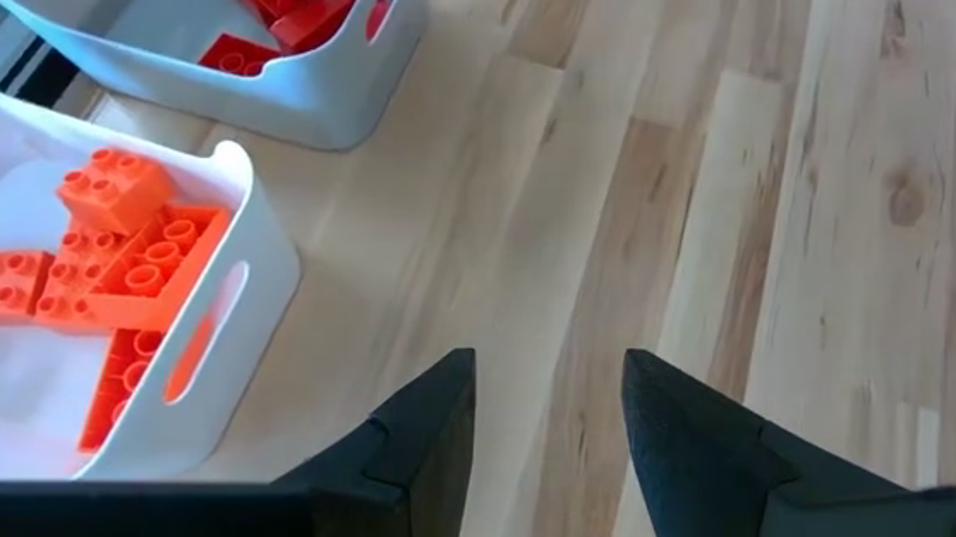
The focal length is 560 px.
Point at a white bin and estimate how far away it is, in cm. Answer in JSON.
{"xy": [28, 368], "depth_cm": 25.7}
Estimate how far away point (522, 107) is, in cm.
31.3
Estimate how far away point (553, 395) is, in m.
0.257
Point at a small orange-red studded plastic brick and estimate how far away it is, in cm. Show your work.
Pixel: (115, 191)
Endpoints: (83, 222), (147, 158)
Span in pixels = sqrt((147 - 83)^2 + (222 - 158)^2) = 91 px
Actual span: about 4.1 cm
Distance from the camera = focal length * actual span / span in pixels = 560 * 4.1 / 91 = 25.2 cm
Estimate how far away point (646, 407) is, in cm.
9.3
